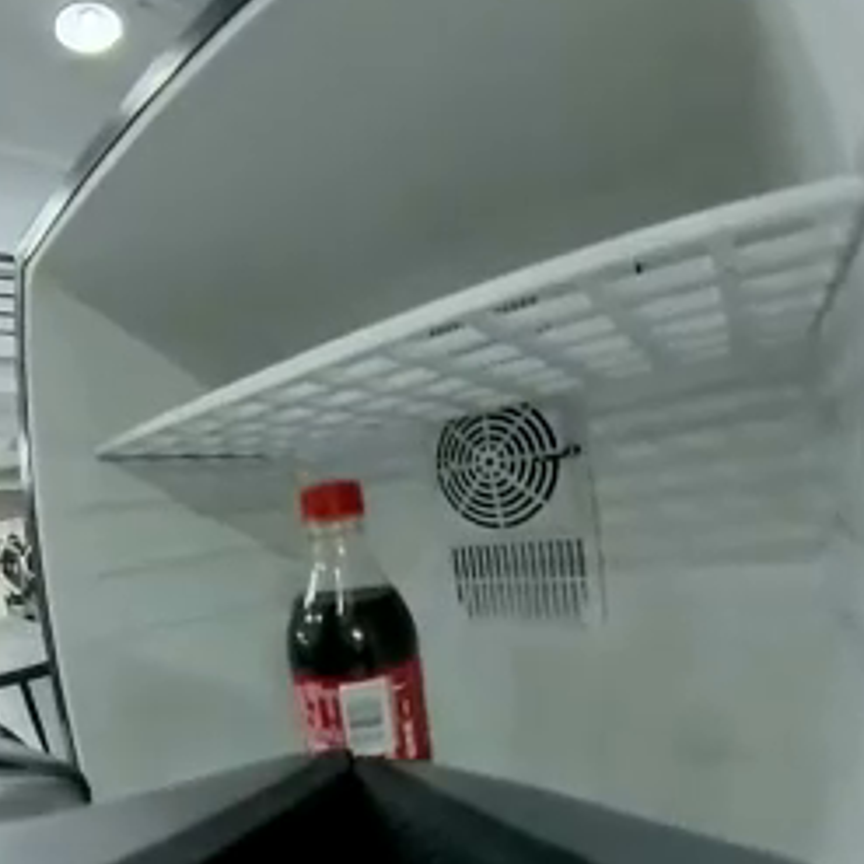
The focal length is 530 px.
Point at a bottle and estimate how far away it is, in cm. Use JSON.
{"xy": [358, 638], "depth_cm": 22.5}
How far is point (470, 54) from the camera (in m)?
0.16
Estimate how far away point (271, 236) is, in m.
0.26
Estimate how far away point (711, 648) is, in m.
0.25
